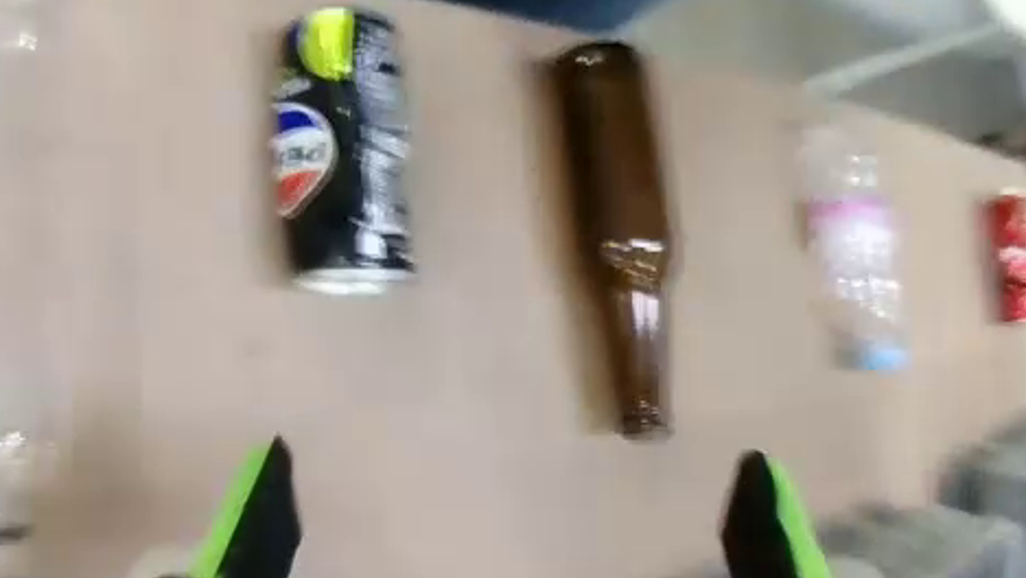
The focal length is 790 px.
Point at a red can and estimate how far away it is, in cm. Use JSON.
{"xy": [1009, 259], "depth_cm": 61.7}
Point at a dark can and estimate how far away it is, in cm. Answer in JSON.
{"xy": [344, 147], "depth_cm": 30.9}
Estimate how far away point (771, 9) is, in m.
1.98
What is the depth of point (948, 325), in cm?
59.2
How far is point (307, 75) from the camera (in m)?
0.31
